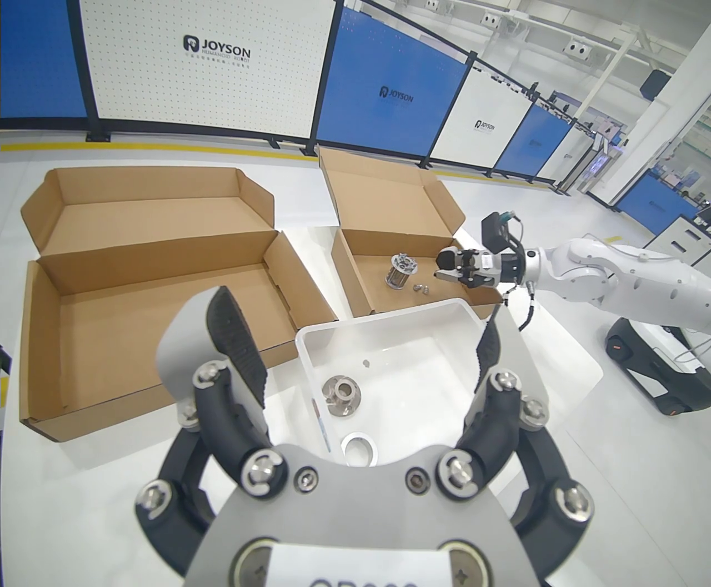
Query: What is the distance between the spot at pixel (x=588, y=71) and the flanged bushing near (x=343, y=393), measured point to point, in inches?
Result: Approximately 210in.
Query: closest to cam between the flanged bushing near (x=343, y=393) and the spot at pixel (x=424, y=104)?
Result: The closer one is the flanged bushing near (x=343, y=393).
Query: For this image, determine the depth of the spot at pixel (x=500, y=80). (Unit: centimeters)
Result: Looks like 239cm.
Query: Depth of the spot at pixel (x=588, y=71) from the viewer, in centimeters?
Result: Looks like 323cm.
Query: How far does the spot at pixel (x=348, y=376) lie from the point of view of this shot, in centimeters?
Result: The camera is 41cm from the spot at pixel (x=348, y=376).
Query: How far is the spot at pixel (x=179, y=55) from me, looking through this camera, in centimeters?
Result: Around 141cm.
